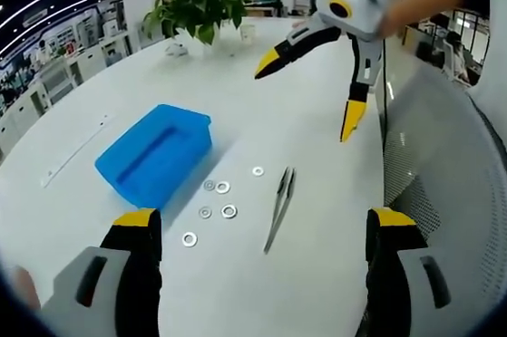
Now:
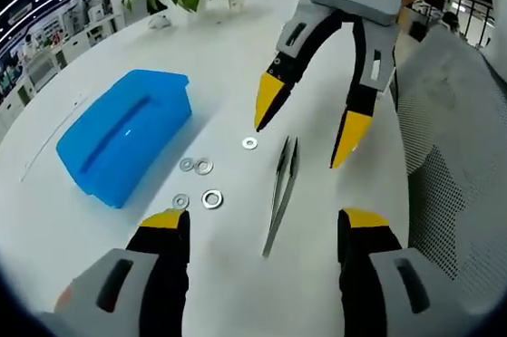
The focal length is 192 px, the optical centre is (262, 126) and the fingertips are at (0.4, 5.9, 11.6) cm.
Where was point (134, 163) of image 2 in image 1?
[169, 182]
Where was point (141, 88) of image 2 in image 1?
[168, 120]
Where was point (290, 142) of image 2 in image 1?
[288, 172]
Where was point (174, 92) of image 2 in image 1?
[198, 129]
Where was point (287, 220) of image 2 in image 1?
[283, 228]
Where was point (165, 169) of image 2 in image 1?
[192, 188]
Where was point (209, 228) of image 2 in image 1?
[225, 232]
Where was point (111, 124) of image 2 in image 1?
[142, 148]
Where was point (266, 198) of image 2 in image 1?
[268, 212]
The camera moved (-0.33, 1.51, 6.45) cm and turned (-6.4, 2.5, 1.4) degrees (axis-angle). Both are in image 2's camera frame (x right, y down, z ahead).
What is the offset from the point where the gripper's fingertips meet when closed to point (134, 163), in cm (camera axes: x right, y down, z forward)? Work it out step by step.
In image 1: (169, 182)
Lens distortion: too large to triangulate
Estimated depth ~ 15.6 cm
Right of the camera ~ -12.5 cm
Down from the camera ~ 3.6 cm
Offset = (right, down, depth) - fingertips = (-12.5, 3.6, 15.6) - (0.4, 5.9, 11.6) = (-12.9, -2.3, 4.0) cm
Would closing now pinch that exact spot? no
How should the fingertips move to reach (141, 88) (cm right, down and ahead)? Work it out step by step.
In image 1: (168, 120)
Lens distortion: too large to triangulate
Estimated depth ~ 24.8 cm
Right of the camera ~ -18.4 cm
Down from the camera ~ -5.8 cm
Offset = (right, down, depth) - fingertips = (-18.4, -5.8, 24.8) - (0.4, 5.9, 11.6) = (-18.8, -11.7, 13.2) cm
Would closing now pinch that exact spot? no
